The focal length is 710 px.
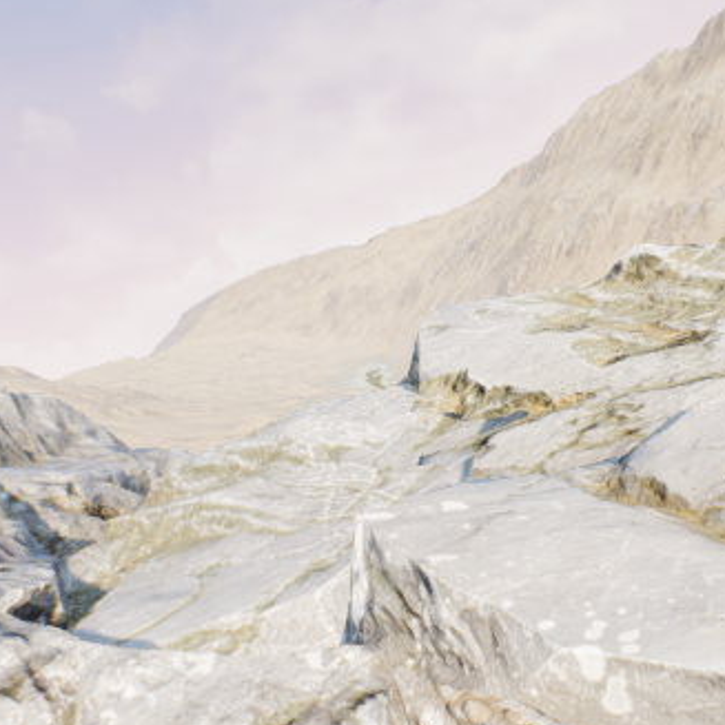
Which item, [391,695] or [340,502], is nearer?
[391,695]

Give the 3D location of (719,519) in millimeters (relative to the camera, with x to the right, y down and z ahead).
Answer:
(3650, 1618, 6677)

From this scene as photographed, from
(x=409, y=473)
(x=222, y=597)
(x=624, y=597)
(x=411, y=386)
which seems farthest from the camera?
(x=411, y=386)

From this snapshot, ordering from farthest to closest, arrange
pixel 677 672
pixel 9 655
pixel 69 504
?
pixel 69 504 > pixel 9 655 > pixel 677 672

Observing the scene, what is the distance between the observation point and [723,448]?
726 centimetres

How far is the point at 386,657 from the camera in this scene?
6.82 m

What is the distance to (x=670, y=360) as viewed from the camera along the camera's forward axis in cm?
1125

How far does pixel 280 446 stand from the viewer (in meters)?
15.6

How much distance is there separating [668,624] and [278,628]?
18.1ft

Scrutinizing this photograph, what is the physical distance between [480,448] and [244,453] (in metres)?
6.44

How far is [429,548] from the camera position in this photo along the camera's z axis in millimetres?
6760

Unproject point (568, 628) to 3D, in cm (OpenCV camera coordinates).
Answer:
(167, 215, 545)

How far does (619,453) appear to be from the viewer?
32.5 ft

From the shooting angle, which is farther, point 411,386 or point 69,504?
point 69,504

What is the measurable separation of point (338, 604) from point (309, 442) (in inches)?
225

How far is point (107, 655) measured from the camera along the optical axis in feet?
23.4

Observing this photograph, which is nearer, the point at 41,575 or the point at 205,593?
the point at 205,593

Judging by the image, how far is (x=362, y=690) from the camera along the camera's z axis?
642cm

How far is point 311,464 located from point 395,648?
772cm

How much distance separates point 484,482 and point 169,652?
12.5 feet

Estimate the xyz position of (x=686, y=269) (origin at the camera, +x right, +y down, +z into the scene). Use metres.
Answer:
(6.86, -1.96, 14.08)

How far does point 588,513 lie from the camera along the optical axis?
705cm

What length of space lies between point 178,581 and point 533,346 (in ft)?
25.2
